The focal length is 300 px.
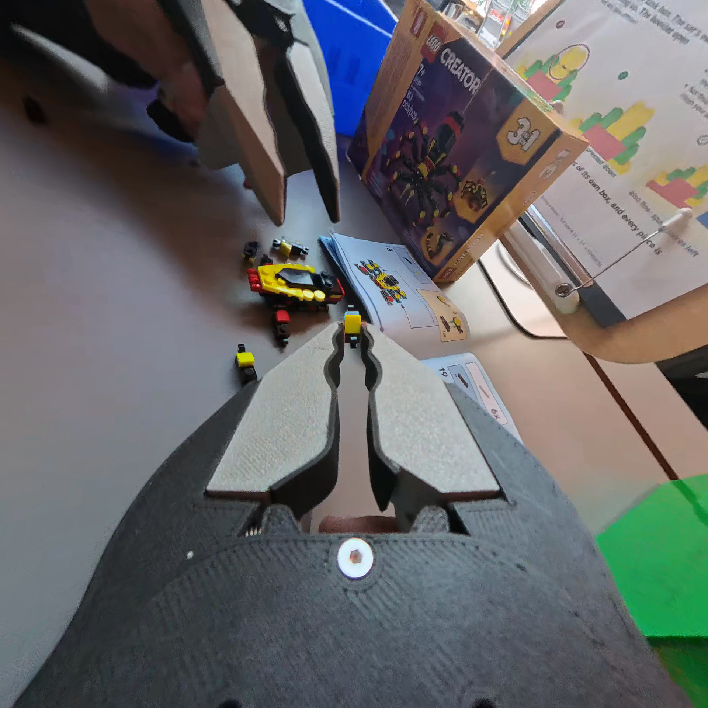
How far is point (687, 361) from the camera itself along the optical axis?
1.470 m

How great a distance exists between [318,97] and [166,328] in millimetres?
172

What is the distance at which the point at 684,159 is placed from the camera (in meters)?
0.221

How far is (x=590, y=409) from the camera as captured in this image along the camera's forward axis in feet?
0.989

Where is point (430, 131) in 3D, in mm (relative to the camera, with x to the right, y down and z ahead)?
(66, -193, 257)

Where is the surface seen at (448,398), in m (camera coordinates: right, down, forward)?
(0.029, 0.013, 0.090)

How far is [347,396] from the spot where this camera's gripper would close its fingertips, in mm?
56

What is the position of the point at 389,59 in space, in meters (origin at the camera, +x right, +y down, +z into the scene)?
(0.033, -0.275, 0.277)

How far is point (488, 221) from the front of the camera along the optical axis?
0.239 m

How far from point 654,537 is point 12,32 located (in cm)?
56.2

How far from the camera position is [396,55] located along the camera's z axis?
10.67 inches

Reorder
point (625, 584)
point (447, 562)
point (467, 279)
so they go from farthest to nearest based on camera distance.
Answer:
point (467, 279), point (625, 584), point (447, 562)

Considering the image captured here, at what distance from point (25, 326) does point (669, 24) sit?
1.576ft

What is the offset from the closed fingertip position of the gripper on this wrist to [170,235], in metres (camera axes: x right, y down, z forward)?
(-0.121, -0.064, 0.043)

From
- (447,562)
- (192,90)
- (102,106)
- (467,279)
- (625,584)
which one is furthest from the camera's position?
(467,279)

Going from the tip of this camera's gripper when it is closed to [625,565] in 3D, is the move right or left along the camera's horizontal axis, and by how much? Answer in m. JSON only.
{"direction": "right", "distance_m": 0.142}

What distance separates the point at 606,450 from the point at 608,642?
1.013 ft

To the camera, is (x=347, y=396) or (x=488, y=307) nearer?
(x=347, y=396)

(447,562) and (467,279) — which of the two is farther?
(467,279)

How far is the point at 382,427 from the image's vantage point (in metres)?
0.080

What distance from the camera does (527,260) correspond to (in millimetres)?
261

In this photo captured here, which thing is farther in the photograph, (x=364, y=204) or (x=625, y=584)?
(x=364, y=204)

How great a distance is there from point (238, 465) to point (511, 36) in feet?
1.506

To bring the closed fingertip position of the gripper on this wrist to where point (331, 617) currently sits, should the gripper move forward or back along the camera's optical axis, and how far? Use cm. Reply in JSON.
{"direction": "back", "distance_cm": 11.0}

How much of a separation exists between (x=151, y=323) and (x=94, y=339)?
25 millimetres

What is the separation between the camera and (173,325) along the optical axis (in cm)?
16.7

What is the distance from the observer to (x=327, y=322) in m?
0.214
